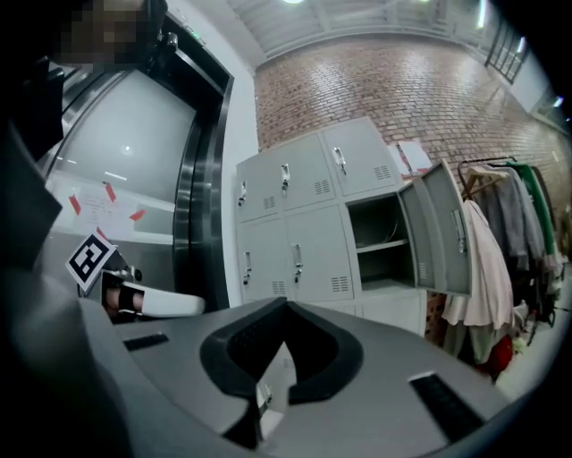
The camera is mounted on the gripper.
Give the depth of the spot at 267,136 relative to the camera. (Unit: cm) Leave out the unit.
132.3

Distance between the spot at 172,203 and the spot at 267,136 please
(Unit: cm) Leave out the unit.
120.4

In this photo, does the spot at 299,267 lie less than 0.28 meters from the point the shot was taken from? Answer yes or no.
No

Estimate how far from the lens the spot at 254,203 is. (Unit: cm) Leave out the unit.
74.2

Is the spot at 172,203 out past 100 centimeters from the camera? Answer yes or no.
No

